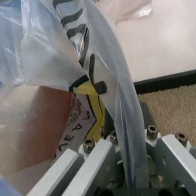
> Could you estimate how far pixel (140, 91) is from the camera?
49.3 centimeters.
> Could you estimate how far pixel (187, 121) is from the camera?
39.1 centimeters.
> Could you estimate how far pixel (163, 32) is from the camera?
35.7 centimeters.
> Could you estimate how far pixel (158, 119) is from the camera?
43.0 centimeters.
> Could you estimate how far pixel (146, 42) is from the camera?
38.1 centimeters.
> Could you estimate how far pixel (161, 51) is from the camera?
39.3 centimeters.
